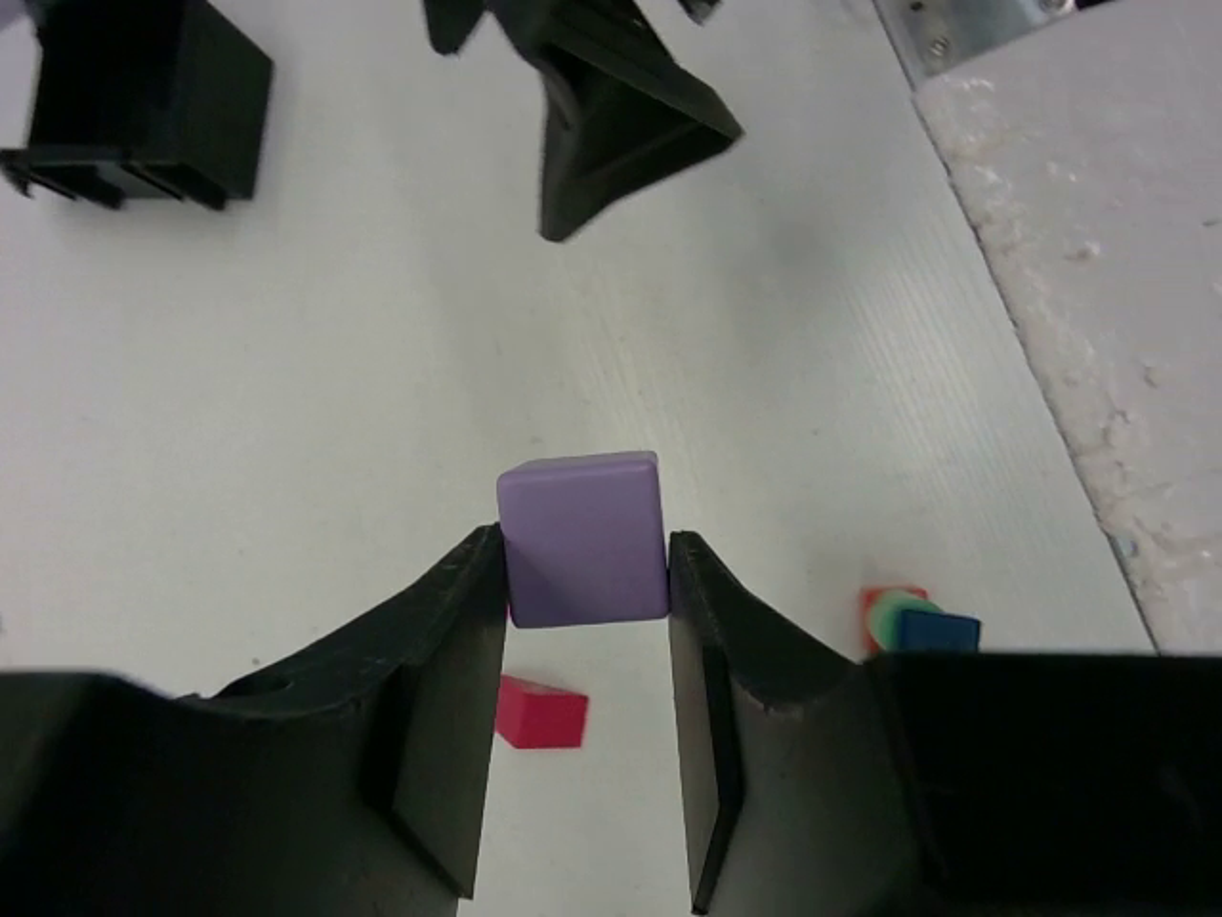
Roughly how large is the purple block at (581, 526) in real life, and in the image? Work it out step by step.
Physical span ≈ 3.1 cm
Endpoints: (575, 459), (590, 622)
Span in pixels = √((590 - 575)² + (622 - 459)²) = 164 px
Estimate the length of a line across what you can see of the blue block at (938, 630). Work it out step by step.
Physical span ≈ 3.1 cm
Endpoints: (896, 629), (980, 631)
Span in pixels = √((980 - 896)² + (631 - 629)²) = 84 px
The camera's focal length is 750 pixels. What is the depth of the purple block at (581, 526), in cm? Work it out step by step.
Distance from the camera = focal length × physical span / span in pixels = 750 × 3.1 / 164 = 14.2 cm
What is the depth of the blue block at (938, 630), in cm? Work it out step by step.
Distance from the camera = focal length × physical span / span in pixels = 750 × 3.1 / 84 = 27.7 cm
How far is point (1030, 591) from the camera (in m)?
0.374
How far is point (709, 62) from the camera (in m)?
0.445
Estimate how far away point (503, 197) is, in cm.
46.8
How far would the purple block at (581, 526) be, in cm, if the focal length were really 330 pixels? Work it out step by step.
Distance from the camera = focal length × physical span / span in pixels = 330 × 3.1 / 164 = 6.2 cm
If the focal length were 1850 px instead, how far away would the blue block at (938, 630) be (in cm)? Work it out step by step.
Distance from the camera = focal length × physical span / span in pixels = 1850 × 3.1 / 84 = 68.3 cm
